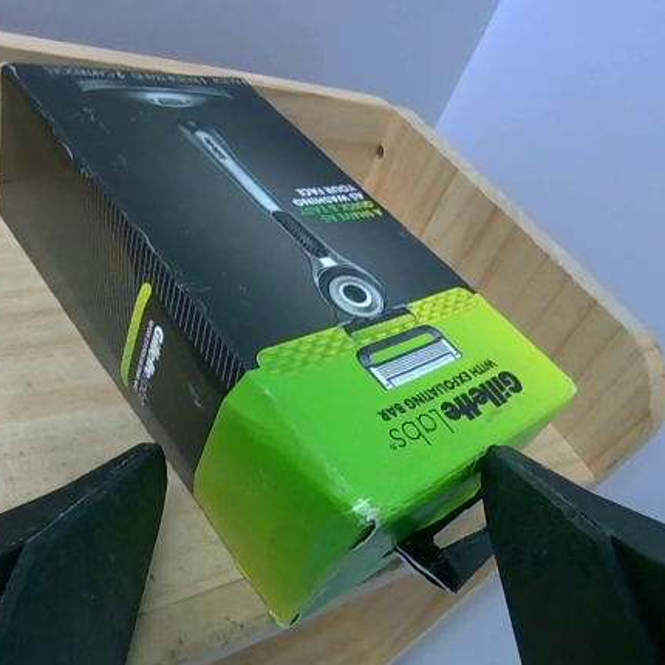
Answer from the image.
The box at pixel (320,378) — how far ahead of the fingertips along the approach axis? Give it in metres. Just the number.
0.006

